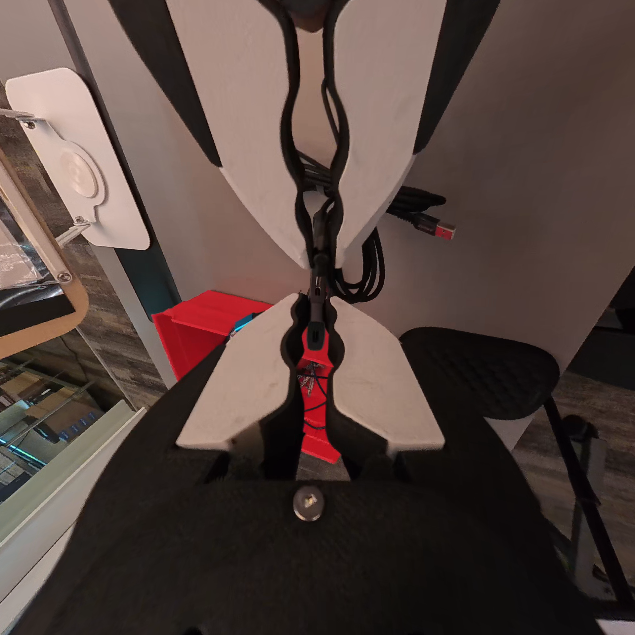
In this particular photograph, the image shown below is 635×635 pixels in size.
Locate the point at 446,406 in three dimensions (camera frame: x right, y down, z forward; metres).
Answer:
(0.035, 0.024, 0.072)

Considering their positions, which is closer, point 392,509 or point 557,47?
point 392,509

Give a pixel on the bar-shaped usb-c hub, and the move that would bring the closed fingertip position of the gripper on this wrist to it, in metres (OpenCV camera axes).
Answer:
(315,311), offset (0.000, 0.006, -0.019)

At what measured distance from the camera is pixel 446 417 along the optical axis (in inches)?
2.74

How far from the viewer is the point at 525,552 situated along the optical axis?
1.84 inches

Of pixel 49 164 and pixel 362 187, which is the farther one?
pixel 49 164

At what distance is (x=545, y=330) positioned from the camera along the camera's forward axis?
297 mm

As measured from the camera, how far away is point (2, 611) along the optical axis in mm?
2006

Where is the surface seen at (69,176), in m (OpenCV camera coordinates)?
(-0.373, -0.211, 0.400)

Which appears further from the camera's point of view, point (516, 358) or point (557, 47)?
point (516, 358)

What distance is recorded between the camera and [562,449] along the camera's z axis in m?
0.687

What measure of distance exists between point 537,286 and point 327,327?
271 mm

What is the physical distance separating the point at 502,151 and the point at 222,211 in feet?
1.031

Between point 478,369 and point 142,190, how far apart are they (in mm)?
520

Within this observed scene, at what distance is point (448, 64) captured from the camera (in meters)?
0.070

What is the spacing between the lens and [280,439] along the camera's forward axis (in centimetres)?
7.1

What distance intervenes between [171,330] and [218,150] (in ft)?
1.225

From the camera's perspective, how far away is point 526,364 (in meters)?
0.308
